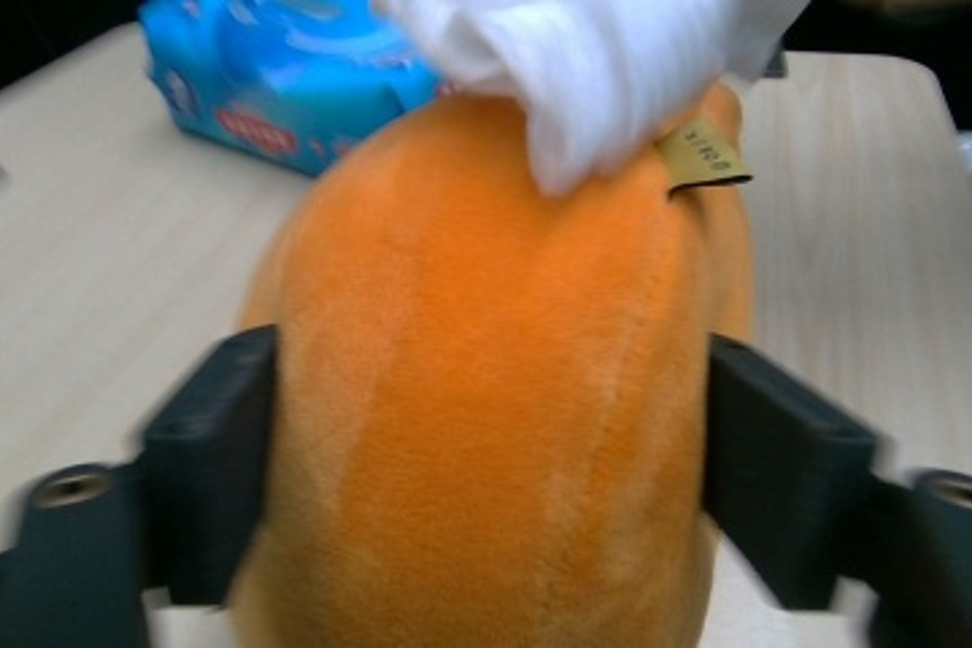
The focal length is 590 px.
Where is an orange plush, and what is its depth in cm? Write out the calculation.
Position in the image: (498, 314)
Endpoints: (280, 368), (706, 385)
Size in pixels = √((706 - 280)² + (385 - 368)²) = 426 px
Actual size ≈ 6.2 cm
Depth = focal length × actual size / size in pixels = 590 × 6.2 / 426 = 8.6 cm
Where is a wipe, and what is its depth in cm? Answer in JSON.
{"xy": [603, 63], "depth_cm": 8.7}
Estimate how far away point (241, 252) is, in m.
0.275
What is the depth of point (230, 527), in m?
0.072
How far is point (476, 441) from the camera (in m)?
0.075
